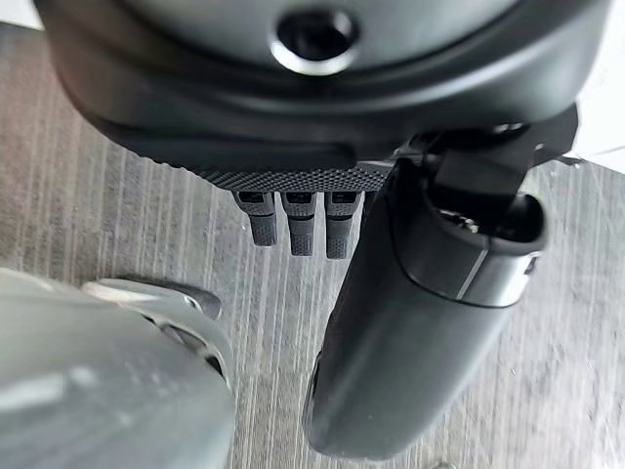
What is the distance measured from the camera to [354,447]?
0.10 metres

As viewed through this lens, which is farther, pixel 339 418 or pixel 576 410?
pixel 576 410

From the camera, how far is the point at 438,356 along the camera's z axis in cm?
7.4

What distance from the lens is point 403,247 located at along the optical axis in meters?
0.07

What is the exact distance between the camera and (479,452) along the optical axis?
0.76m

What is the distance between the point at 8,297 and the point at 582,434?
136.6cm

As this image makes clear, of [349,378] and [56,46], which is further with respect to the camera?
[349,378]

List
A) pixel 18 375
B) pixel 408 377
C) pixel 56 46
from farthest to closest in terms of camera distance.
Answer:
pixel 18 375 > pixel 408 377 > pixel 56 46

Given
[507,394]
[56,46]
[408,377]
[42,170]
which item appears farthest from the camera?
[507,394]

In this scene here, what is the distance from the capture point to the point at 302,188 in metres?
0.11

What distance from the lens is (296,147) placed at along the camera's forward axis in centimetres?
5.9

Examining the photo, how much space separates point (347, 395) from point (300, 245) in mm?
123

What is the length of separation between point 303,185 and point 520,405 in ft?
3.28

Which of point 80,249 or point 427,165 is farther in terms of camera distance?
point 80,249

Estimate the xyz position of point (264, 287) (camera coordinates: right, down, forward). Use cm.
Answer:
(-12.1, 8.1, 56.0)

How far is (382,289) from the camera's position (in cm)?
7.2

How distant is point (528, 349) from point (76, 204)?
110.0 cm

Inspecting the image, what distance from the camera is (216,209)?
590 mm

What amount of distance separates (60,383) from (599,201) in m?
1.24

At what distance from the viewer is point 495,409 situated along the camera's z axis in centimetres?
77.7

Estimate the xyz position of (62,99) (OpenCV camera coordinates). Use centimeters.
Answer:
(-46.7, -25.6, 51.4)

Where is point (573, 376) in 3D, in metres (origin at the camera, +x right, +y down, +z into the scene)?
(0.742, 0.397, 0.890)

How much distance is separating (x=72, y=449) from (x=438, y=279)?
0.21 m
